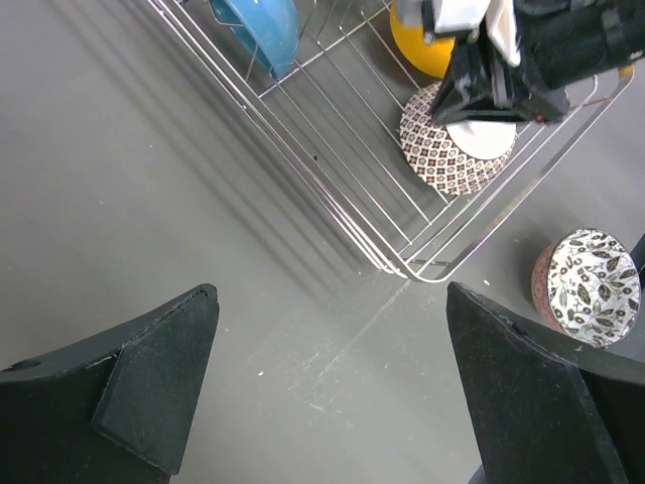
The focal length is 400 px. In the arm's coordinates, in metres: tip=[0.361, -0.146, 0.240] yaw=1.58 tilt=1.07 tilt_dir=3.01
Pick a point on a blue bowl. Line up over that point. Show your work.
Blue bowl: pixel (267, 24)
Where the gripper would land: (277, 306)
Error right in the image ≈ -0.021 m
Error up in the image ≈ 0.199 m
Image right, in the arm's axes = (cos(yaw), sin(yaw)) = (cos(1.58), sin(1.58)) = (-0.009, 1.000)
Image up, in the arm's axes = (-sin(yaw), cos(yaw)) = (-1.000, -0.009)
Move = error right × image right + error up × image up = -0.021 × (-0.009, 1.000) + 0.199 × (-1.000, -0.009) = (-0.199, -0.023) m
New position = tip + move = (0.361, -0.146) + (-0.199, -0.023) = (0.162, -0.169) m
Length of the move = √((-0.199)² + (-0.023)²) = 0.200 m
Lined up already (within 0.02 m)? 0.200 ≥ 0.02, so no
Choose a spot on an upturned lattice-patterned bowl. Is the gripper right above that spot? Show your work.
Upturned lattice-patterned bowl: pixel (435, 160)
Where the gripper would land: (277, 306)
Error right in the image ≈ 0.138 m
Error up in the image ≈ 0.132 m
Image right, in the arm's axes = (cos(yaw), sin(yaw)) = (cos(1.58), sin(1.58)) = (-0.009, 1.000)
Image up, in the arm's axes = (-sin(yaw), cos(yaw)) = (-1.000, -0.009)
Move = error right × image right + error up × image up = 0.138 × (-0.009, 1.000) + 0.132 × (-1.000, -0.009) = (-0.133, 0.137) m
New position = tip + move = (0.361, -0.146) + (-0.133, 0.137) = (0.228, -0.009) m
Length of the move = √((-0.133)² + 0.137²) = 0.191 m
Lined up (within 0.02 m)? 0.191 ≥ 0.02, so no
